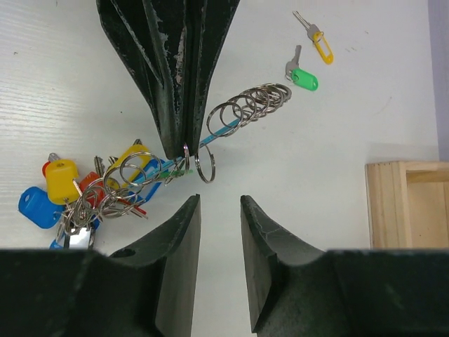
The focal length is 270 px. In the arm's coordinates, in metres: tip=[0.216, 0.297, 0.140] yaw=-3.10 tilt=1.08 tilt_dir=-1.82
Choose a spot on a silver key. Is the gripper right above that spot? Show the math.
Silver key: pixel (292, 64)
Going straight down, the gripper lands at: (156, 200)
Error right in the image ≈ 0.173 m
Error up in the image ≈ 0.177 m
Image right, in the arm's axes = (cos(yaw), sin(yaw)) = (cos(-3.10), sin(-3.10)) = (-0.999, -0.042)
Image up, in the arm's axes = (-sin(yaw), cos(yaw)) = (0.042, -0.999)
Move = error right × image right + error up × image up = 0.173 × (-0.999, -0.042) + 0.177 × (0.042, -0.999) = (-0.165, -0.184) m
Goal = tip + move = (0.216, 0.297) + (-0.165, -0.184) = (0.051, 0.113) m
Length of the move = √((-0.165)² + (-0.184)²) = 0.247 m
Lined up (within 0.02 m)? 0.247 ≥ 0.02, so no
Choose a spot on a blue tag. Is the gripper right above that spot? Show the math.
Blue tag: pixel (36, 207)
Going straight down, the gripper lands at: (156, 200)
Error right in the image ≈ -0.095 m
Error up in the image ≈ -0.006 m
Image right, in the arm's axes = (cos(yaw), sin(yaw)) = (cos(-3.10), sin(-3.10)) = (-0.999, -0.042)
Image up, in the arm's axes = (-sin(yaw), cos(yaw)) = (0.042, -0.999)
Move = error right × image right + error up × image up = -0.095 × (-0.999, -0.042) + (-0.006) × (0.042, -0.999) = (0.095, 0.010) m
Goal = tip + move = (0.216, 0.297) + (0.095, 0.010) = (0.311, 0.307) m
Length of the move = √(0.095² + 0.010²) = 0.096 m
Lined up (within 0.02 m)? 0.096 ≥ 0.02, so no
